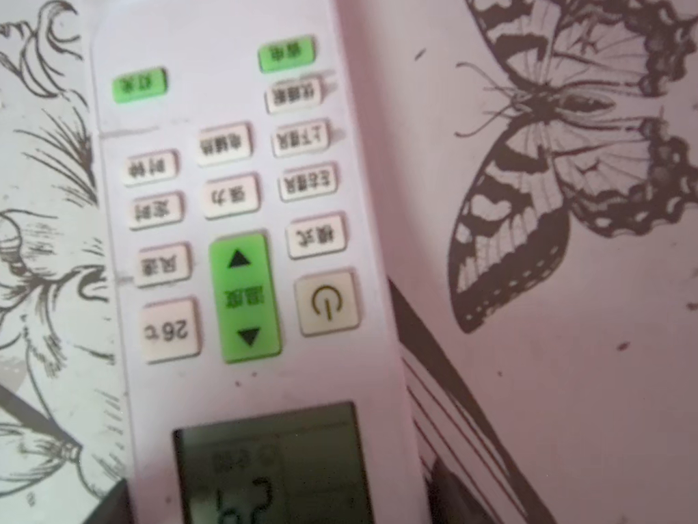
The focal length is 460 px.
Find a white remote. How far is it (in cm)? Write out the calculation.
Pixel: (279, 492)
Endpoints: (115, 287), (379, 249)
Size in the image = sqrt((379 - 115)^2 + (287 - 249)^2) = 267 px
Physical size: about 5.3 cm
Distance = focal length * physical size / size in the image = 460 * 5.3 / 267 = 9.1 cm
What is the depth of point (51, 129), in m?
0.115
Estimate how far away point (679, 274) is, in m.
0.100
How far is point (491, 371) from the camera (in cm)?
10.0
